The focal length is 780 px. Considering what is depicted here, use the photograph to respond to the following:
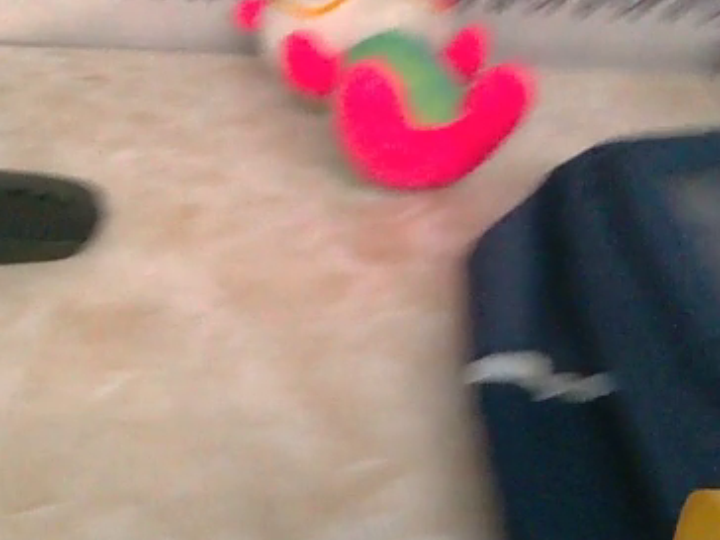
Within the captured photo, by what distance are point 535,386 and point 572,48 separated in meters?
0.343

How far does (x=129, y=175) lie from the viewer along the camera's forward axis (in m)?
0.450

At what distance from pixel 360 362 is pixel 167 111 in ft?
0.785

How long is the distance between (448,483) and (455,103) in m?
0.201

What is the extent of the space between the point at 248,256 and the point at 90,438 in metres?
0.128

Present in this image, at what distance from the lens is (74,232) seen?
1.293 ft

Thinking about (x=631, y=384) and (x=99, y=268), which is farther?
(x=99, y=268)

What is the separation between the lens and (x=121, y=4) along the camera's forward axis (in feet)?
1.794

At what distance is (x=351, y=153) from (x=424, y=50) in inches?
3.18

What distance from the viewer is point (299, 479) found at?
0.313m

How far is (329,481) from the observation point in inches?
12.38

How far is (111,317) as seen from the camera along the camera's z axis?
0.369 m

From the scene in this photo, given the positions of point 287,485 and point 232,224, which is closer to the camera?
point 287,485

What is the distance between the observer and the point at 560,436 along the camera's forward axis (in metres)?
0.295

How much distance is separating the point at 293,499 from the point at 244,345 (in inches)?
3.24

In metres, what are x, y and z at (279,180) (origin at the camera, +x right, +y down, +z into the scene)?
(-0.047, -0.052, 0.453)

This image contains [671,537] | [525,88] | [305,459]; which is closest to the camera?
[671,537]

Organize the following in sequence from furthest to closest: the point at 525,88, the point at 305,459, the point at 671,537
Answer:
the point at 525,88 > the point at 305,459 > the point at 671,537

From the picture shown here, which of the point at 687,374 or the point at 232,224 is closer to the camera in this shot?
the point at 687,374

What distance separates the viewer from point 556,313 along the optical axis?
0.332 meters

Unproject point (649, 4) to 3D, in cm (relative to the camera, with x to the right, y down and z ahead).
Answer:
(19.8, -18.2, 54.9)

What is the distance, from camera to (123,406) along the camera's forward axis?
0.333 m

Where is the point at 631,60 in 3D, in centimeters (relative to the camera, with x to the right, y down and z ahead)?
(19.5, -15.1, 57.6)
